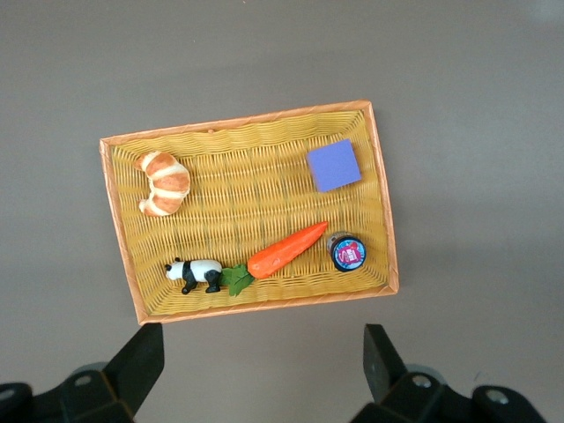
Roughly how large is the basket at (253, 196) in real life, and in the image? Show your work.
Physical size: about 39.4 cm
Edge pixels: (117, 234), (388, 194)
Size in pixels = sqrt((388 - 117)^2 + (234 - 194)^2) = 274 px
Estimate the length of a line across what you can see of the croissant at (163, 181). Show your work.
Physical size: about 9.5 cm
Edge pixels: (160, 152), (167, 215)
Size in pixels = sqrt((167 - 160)^2 + (215 - 152)^2) = 63 px
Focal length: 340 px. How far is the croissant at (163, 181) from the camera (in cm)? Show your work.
Distance from the camera = focal length * physical size / size in pixels = 340 * 9.5 / 63 = 51.3 cm
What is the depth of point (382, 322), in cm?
56.9
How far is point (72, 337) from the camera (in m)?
0.580
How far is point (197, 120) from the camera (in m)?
0.545
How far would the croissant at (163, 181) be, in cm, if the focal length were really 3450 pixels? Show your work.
Distance from the camera = focal length * physical size / size in pixels = 3450 * 9.5 / 63 = 520.2 cm
